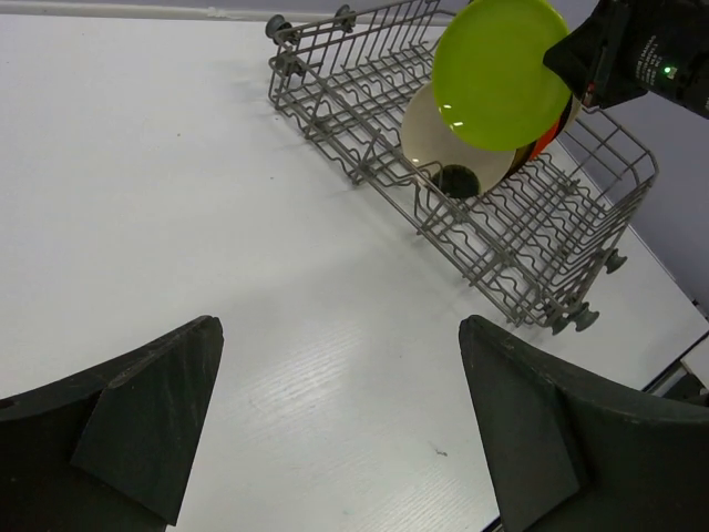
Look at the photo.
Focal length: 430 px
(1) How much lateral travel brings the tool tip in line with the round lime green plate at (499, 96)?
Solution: right 6.1 inches
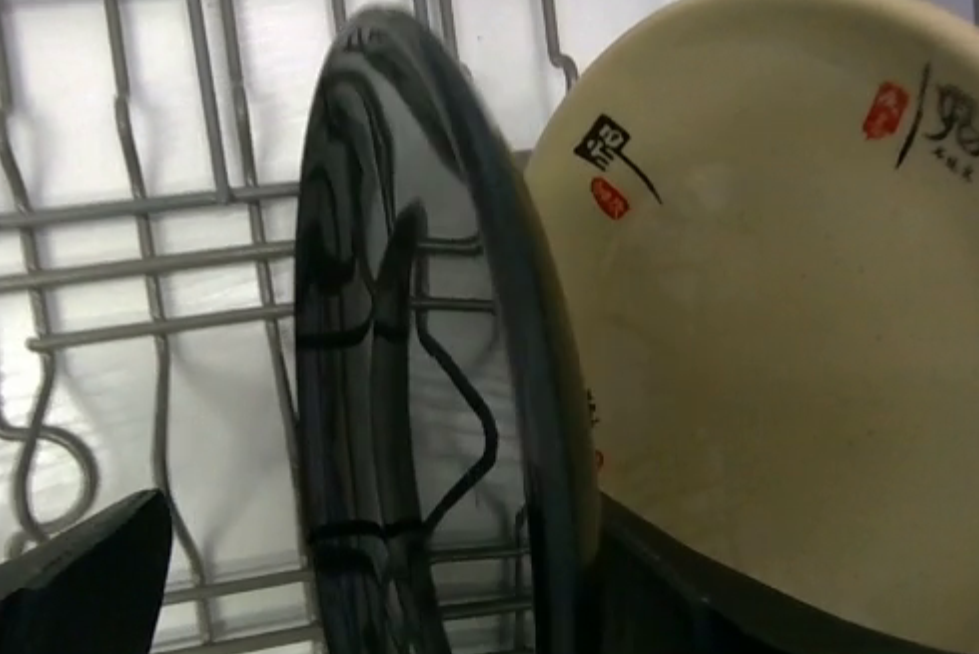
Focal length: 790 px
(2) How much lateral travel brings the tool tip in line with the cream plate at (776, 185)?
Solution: right 2.9 inches
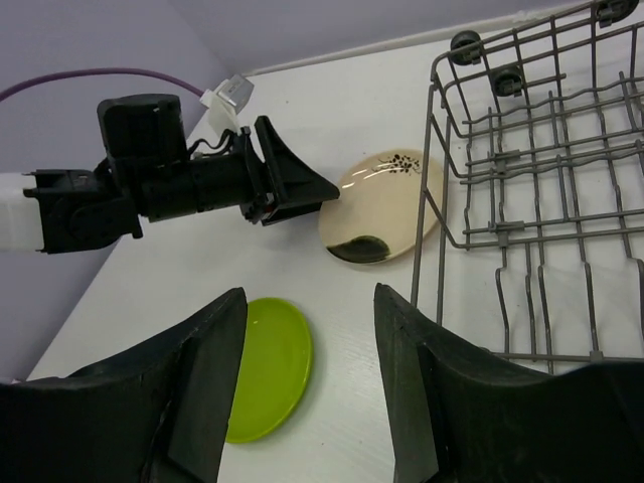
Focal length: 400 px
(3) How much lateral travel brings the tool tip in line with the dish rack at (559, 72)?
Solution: right 9.9 inches
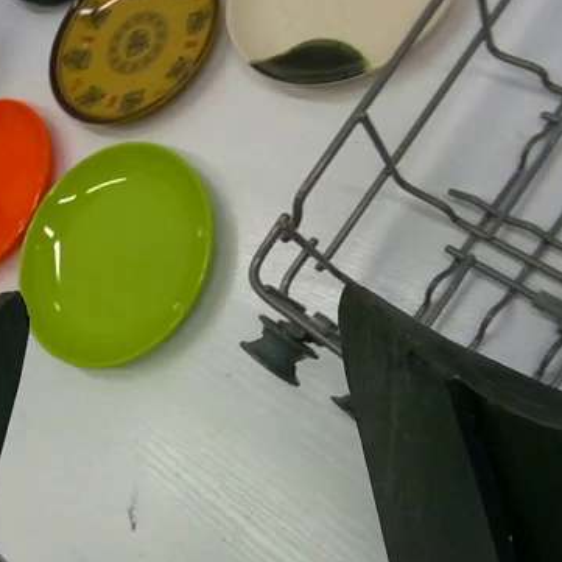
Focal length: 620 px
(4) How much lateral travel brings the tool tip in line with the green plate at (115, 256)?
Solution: left 2.0 inches
